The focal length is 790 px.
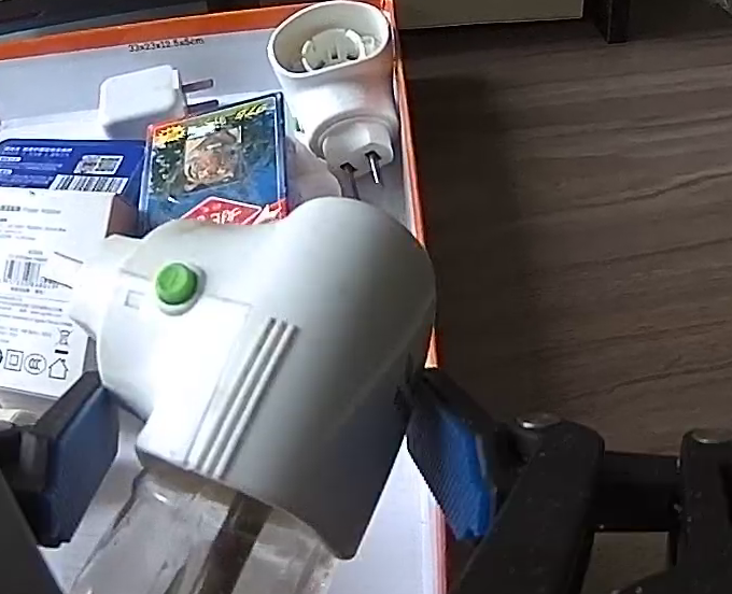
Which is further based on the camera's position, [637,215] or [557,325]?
[637,215]

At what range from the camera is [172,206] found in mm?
295

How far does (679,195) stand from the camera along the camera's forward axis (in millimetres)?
342

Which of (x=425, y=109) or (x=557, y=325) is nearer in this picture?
(x=557, y=325)

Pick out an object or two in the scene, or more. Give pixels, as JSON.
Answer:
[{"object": "glass bottle", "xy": [199, 551]}]

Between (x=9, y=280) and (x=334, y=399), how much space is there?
0.679 ft

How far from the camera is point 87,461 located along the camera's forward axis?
11.3 centimetres

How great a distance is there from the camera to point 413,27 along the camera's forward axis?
438 millimetres

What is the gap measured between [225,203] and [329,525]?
192 mm

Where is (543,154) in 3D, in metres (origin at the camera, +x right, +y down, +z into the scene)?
(0.084, -0.065, 0.369)

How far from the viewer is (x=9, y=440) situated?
0.099m

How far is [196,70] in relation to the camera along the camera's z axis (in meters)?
0.403

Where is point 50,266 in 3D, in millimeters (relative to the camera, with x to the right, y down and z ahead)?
(-114, -10, 275)

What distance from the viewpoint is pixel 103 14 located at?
0.384 metres

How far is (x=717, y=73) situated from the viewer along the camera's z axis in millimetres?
400

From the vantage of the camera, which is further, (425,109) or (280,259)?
(425,109)

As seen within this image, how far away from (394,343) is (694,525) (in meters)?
0.059

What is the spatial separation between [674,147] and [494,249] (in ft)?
0.372
